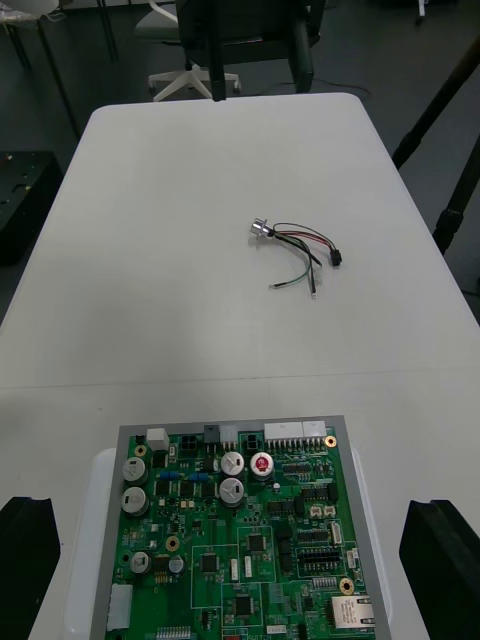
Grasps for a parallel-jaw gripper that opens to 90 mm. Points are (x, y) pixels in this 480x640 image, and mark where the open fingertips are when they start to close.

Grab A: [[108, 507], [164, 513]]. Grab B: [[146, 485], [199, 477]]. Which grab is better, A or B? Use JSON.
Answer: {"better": "A", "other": "finger_hits_object"}

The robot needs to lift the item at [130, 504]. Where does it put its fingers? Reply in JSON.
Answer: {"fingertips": [[97, 506], [179, 504]]}

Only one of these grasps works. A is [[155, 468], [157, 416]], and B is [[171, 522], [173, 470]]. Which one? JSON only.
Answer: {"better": "A", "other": "misses"}

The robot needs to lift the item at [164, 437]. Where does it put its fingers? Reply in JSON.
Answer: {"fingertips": [[138, 455], [179, 429]]}

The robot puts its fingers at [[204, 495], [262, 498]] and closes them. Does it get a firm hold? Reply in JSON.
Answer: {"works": true}

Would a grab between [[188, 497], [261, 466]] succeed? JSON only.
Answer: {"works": false, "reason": "blocked"}

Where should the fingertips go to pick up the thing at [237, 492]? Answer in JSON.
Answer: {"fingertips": [[232, 444], [232, 522]]}

